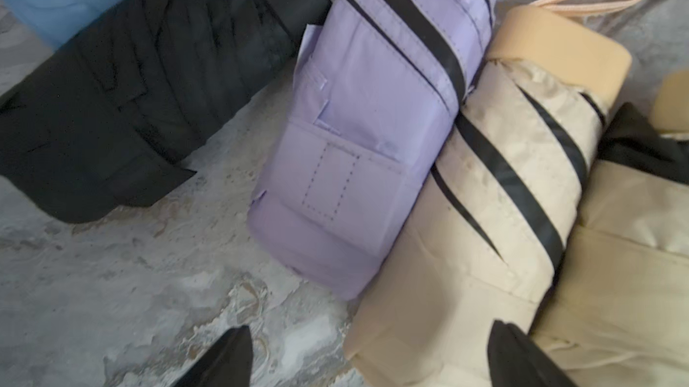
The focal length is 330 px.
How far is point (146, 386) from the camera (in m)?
0.174
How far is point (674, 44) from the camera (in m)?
0.147
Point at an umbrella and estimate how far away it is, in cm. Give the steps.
Pixel: (472, 263)
Edges: (437, 156), (572, 224)
Span in the image = √((572 - 437)² + (224 - 156)²) = 151 px
Physical span ≈ 5.4 cm
Distance from the camera = focal length · physical span / span in the image = 330 · 5.4 / 151 = 11.8 cm
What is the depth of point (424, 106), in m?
0.118
